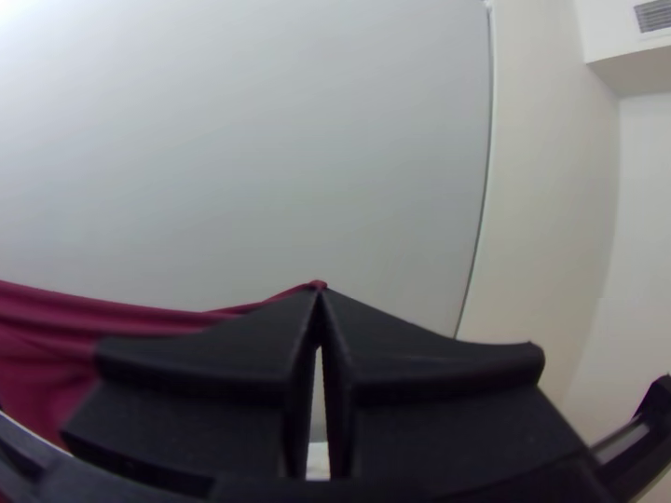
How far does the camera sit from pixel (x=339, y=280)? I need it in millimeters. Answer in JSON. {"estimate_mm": 679}
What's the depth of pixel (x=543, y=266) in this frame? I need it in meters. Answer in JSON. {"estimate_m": 0.724}
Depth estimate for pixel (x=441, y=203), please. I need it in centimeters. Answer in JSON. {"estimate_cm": 72.9}
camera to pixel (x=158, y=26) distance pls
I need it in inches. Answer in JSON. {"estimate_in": 17.0}
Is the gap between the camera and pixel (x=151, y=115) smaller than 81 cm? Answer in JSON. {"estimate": true}
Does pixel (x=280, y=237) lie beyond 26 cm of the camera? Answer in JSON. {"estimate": true}
